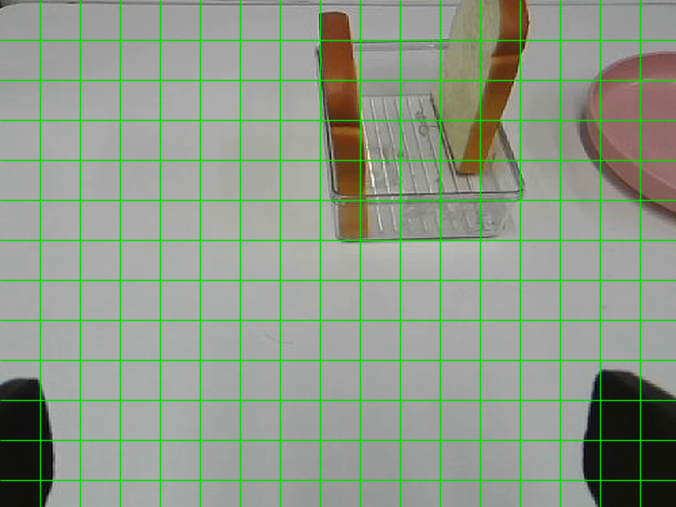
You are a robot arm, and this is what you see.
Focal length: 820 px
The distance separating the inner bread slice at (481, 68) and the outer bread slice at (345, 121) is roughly 0.096 m.
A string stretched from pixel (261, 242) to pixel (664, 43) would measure 0.411 m.
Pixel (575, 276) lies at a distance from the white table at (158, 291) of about 0.242 m.
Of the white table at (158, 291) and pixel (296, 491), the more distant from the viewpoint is the white table at (158, 291).
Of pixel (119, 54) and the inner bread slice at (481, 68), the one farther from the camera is pixel (119, 54).
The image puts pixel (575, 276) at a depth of 0.488 m.
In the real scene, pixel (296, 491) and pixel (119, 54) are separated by 0.405 m, point to point.
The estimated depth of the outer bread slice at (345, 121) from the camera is 0.442 m.
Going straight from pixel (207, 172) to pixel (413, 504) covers 0.268 m.
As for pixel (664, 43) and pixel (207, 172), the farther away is pixel (664, 43).
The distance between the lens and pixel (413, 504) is 0.375 m.
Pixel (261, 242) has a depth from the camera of 0.497 m.
